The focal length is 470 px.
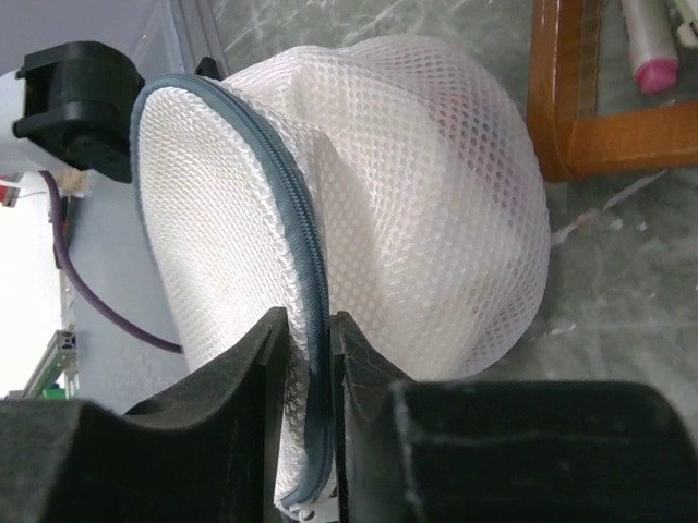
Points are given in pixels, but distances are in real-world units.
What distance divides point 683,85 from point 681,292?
0.240 feet

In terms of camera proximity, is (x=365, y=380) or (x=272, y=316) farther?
(x=272, y=316)

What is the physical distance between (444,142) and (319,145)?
42 mm

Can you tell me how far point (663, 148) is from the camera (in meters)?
0.162

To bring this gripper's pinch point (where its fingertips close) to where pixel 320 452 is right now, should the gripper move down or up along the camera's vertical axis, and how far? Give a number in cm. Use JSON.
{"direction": "down", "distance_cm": 3.4}

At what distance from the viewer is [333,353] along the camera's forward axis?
0.362 ft

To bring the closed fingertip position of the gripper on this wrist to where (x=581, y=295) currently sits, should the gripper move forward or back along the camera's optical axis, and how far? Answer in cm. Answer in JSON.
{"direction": "forward", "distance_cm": 5.1}

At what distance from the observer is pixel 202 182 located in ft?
0.613

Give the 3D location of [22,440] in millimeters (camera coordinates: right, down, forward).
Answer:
(-22, 12, 31)

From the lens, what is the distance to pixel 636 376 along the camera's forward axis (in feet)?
0.603

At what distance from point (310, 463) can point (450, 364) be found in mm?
64

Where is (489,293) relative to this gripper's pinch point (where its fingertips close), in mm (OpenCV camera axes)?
(60, -7, 14)

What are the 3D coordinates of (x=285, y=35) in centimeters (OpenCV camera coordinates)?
(-5.2, -18.2, 37.6)

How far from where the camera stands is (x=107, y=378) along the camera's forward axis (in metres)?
0.598

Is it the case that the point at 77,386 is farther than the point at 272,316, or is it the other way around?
the point at 77,386

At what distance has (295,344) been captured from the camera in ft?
0.411

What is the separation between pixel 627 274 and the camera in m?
0.189

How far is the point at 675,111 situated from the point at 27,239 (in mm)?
2709

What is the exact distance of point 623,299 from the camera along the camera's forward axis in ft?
0.621

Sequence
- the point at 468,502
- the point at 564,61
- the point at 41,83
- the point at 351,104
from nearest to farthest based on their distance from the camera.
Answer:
the point at 468,502 → the point at 351,104 → the point at 564,61 → the point at 41,83

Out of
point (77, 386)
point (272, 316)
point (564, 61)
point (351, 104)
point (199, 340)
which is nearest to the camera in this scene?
point (272, 316)

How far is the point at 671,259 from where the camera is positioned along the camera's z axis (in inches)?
7.06

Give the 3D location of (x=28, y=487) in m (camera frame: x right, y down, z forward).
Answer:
(-0.021, 0.015, 0.029)

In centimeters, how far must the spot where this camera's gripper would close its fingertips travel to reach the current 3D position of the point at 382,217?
3.9

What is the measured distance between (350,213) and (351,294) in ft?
0.082

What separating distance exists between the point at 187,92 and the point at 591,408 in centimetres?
15.1

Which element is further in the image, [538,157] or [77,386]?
[77,386]
